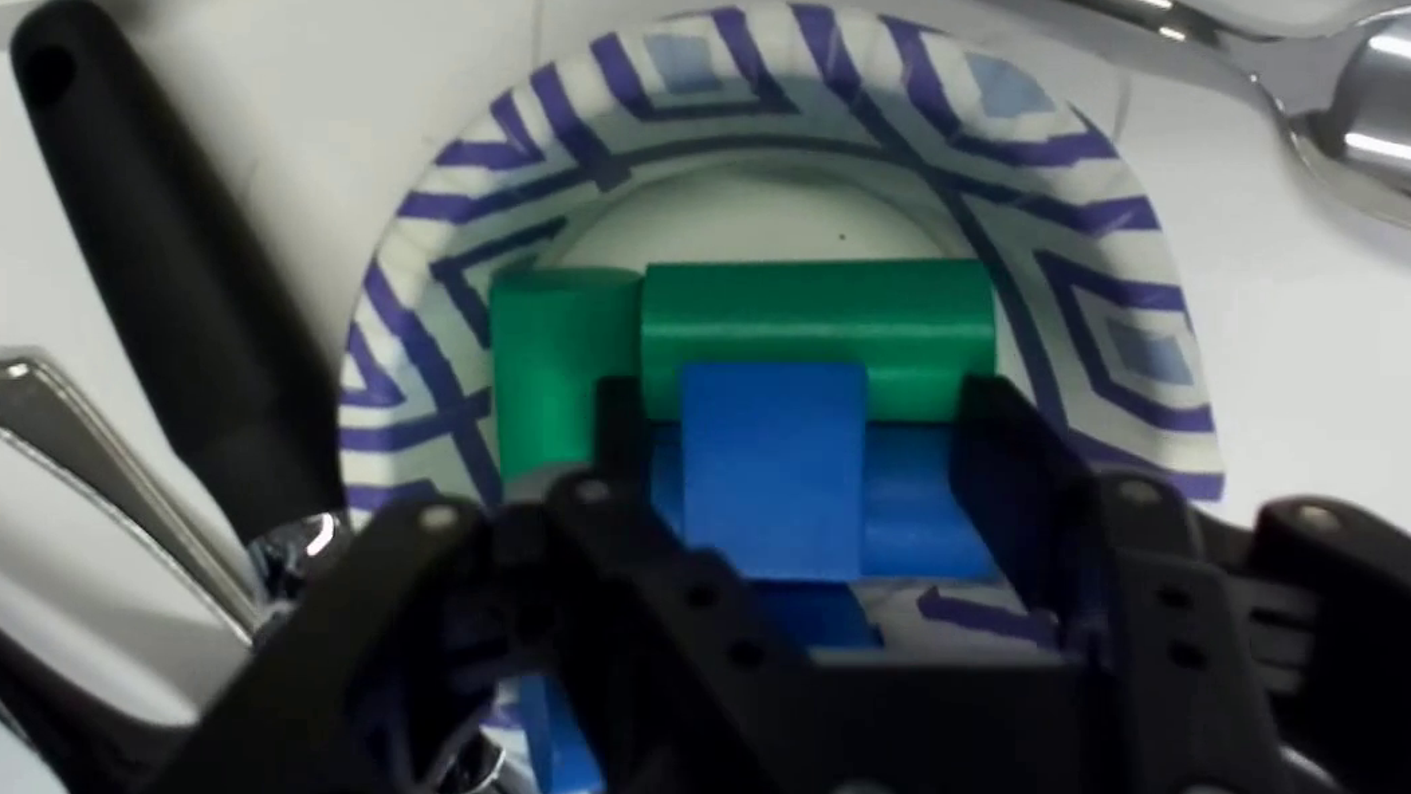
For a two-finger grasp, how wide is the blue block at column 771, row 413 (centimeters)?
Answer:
2.7 centimeters
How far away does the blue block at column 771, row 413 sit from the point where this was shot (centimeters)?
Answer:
15.1 centimeters
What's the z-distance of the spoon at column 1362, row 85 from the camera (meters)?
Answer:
0.163 meters
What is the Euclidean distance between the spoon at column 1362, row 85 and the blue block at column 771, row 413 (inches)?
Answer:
4.5 inches
